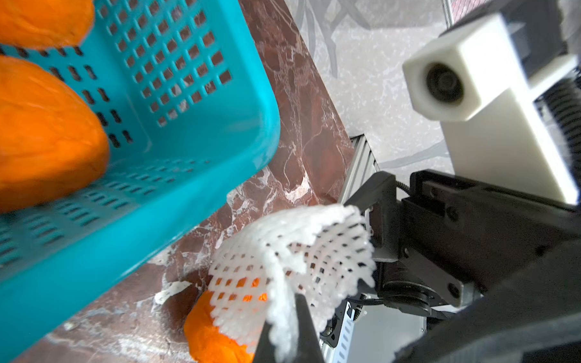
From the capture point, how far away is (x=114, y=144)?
0.16 meters

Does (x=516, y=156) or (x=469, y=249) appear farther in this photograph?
(x=469, y=249)

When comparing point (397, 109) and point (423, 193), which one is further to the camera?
point (397, 109)

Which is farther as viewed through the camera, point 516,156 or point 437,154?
point 437,154

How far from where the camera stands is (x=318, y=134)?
37.9 cm

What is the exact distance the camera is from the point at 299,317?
0.253 feet

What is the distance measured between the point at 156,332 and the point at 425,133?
1.823ft

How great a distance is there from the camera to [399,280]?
0.25m

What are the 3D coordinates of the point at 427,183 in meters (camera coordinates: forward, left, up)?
(0.147, -0.093, -0.002)

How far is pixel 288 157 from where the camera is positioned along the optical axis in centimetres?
30.8

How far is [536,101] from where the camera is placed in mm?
87

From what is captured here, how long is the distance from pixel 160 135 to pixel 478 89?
0.638 feet

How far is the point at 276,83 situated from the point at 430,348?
31.1cm

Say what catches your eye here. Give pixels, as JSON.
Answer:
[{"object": "foam net", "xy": [299, 246]}]

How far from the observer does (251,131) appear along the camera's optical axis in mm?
130

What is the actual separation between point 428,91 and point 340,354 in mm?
348

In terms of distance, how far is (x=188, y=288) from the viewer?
17.9cm

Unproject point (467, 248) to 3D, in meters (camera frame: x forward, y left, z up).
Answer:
(0.121, -0.099, -0.035)
